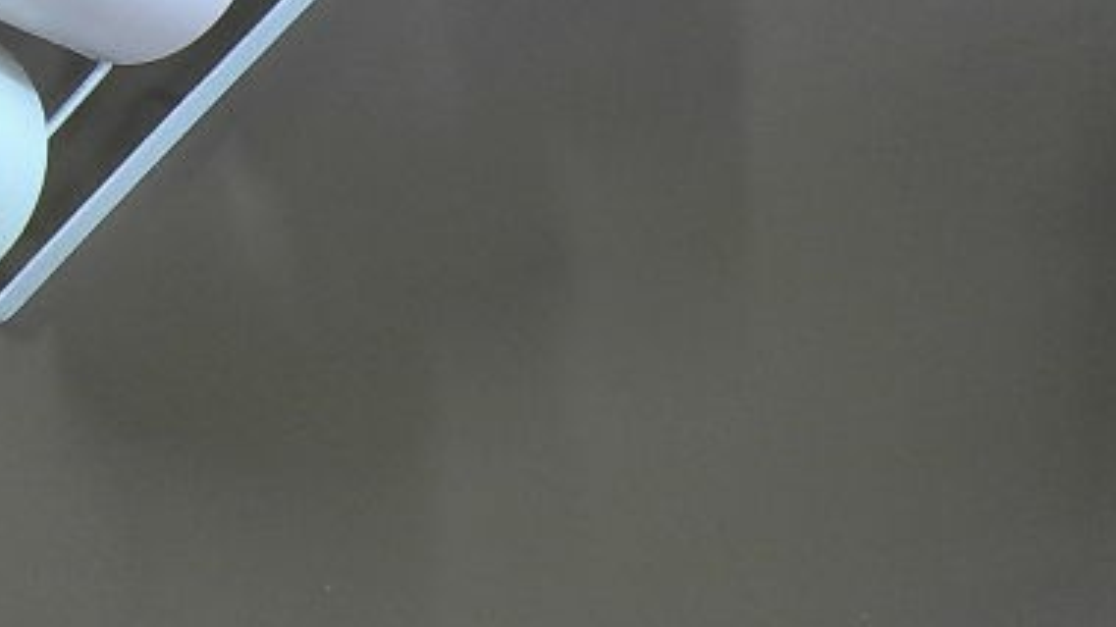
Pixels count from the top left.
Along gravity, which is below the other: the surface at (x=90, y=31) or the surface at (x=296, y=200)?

The surface at (x=296, y=200).

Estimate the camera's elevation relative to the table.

39.9 cm.

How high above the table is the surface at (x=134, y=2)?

10.3 cm.

